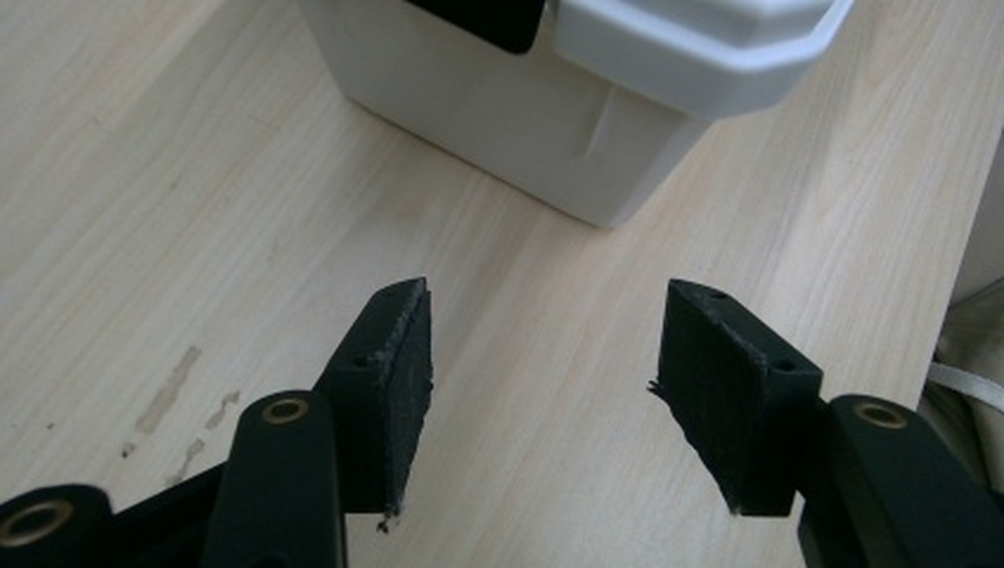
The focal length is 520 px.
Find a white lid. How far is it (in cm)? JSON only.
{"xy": [713, 55], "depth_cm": 10.7}
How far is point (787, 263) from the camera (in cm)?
24.0
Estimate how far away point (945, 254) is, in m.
0.25
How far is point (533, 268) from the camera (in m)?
0.23
